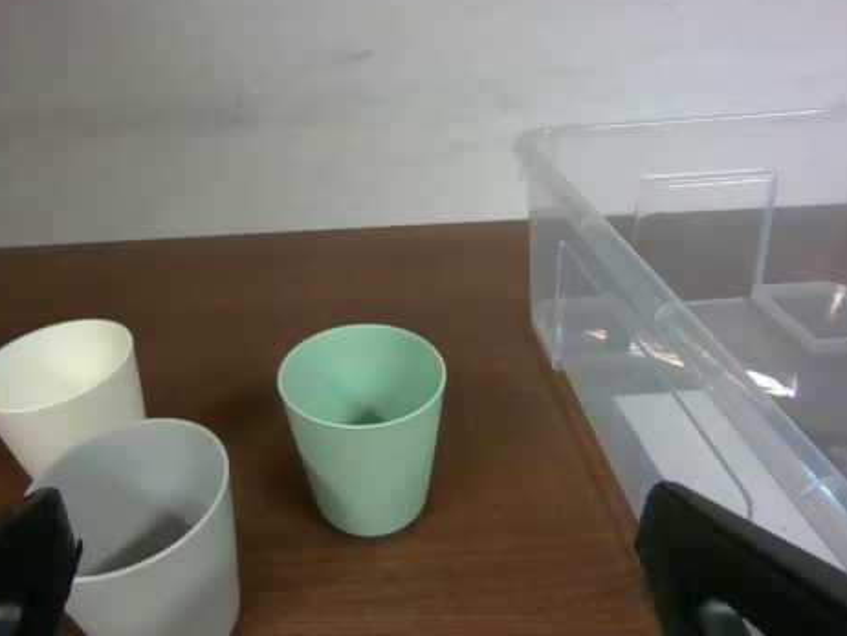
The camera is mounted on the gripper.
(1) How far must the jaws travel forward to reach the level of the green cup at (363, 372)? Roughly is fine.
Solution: 20 centimeters
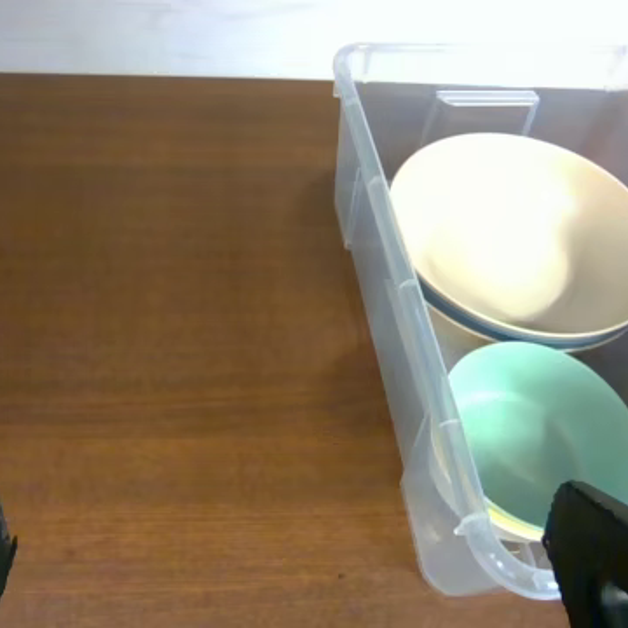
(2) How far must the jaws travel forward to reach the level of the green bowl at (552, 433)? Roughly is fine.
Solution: 23 centimeters
